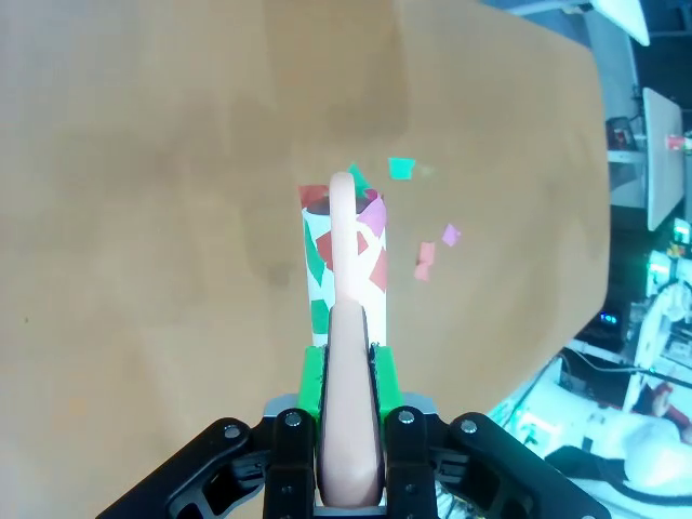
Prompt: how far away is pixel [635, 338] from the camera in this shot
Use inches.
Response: around 58.3 in

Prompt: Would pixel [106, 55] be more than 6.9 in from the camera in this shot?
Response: yes

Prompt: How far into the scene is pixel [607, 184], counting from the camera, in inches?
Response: around 28.6 in

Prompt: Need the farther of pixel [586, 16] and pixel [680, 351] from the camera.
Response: pixel [680, 351]

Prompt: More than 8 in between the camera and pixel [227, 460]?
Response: no

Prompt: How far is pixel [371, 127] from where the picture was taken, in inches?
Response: around 14.1 in

